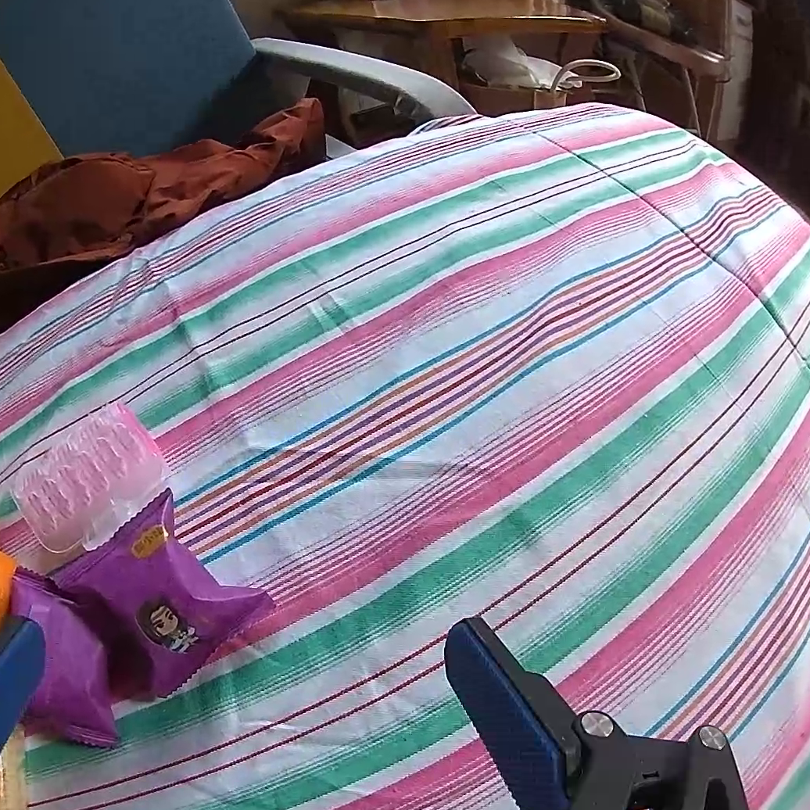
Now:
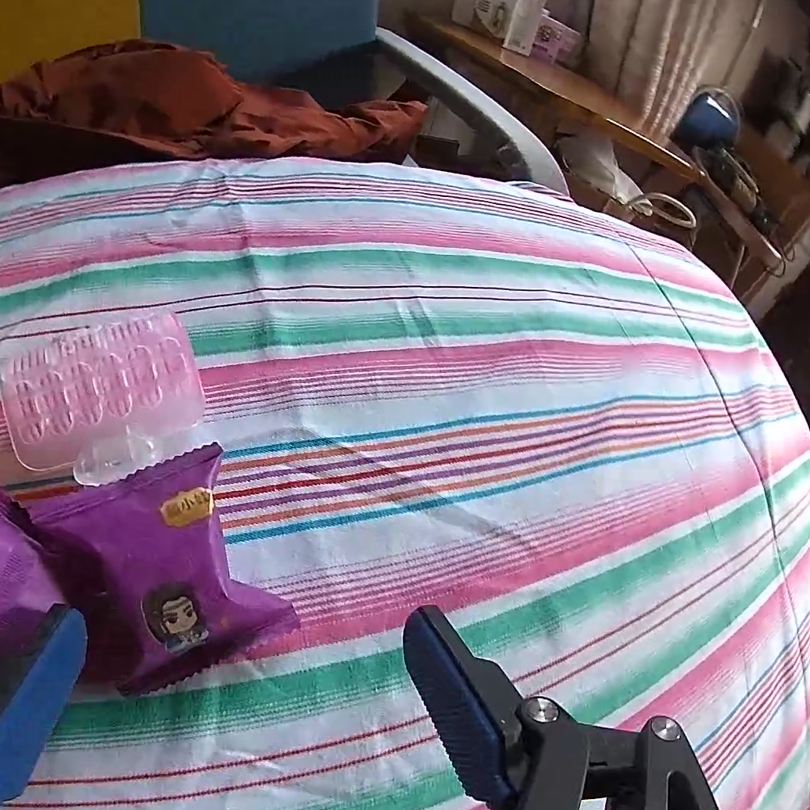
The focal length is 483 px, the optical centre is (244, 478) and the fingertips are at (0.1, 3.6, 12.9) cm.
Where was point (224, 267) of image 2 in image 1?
[164, 342]
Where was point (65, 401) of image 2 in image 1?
[63, 497]
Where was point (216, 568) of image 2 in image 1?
[182, 578]
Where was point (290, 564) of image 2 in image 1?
[265, 560]
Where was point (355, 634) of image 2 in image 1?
[331, 600]
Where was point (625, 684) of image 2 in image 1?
[639, 567]
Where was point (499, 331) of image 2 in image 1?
[411, 286]
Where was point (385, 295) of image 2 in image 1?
[298, 304]
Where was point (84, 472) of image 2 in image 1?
[89, 542]
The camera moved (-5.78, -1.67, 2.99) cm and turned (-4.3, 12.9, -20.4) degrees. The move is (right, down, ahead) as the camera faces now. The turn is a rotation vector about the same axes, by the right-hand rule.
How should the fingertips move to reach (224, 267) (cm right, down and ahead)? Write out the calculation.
Match in image 1: (164, 342)
Lens distortion: small
With the camera's turn undone = (164, 342) rotated by (4.3, -12.9, 20.4) degrees = (110, 253)
Shift in x = 110 - 224 = -114 px
Pixels from centre = 110 - 244 = -134 px
Depth = (focal length * move right - pixels from centre * move ahead) / shift = (483 * (-5.78) - (-134) * 2.99) / (-114) = (-2791.74 - (-400.66)) / (-114) = -2391.08 / (-114) = 21.0 cm
Right of the camera ~ -0.9 cm
Down from the camera ~ -9.9 cm
From the fingertips = (right, down, depth) - fingertips = (-0.9, -9.9, 21.0) - (0.1, 3.6, 12.9) = (-1.0, -13.5, 8.1) cm
Between the fingers? no
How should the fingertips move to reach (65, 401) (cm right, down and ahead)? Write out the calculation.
Match in image 1: (63, 497)
Lens distortion: small
With the camera's turn undone = (63, 497) rotated by (4.3, -12.9, 20.4) degrees = (-62, 368)
Shift in x = -62 - 65 = -127 px
Pixels from centre = -62 - 244 = -306 px
Depth = (focal length * move right - pixels from centre * move ahead) / shift = (483 * (-5.78) - (-306) * 2.99) / (-127) = (-2791.74 - (-914.94)) / (-127) = -1876.8 / (-127) = 14.8 cm
Right of the camera ~ -5.8 cm
Down from the camera ~ -2.5 cm
From the fingertips = (right, down, depth) - fingertips = (-5.8, -2.5, 14.8) - (0.1, 3.6, 12.9) = (-5.9, -6.1, 1.9) cm
Between the fingers? no
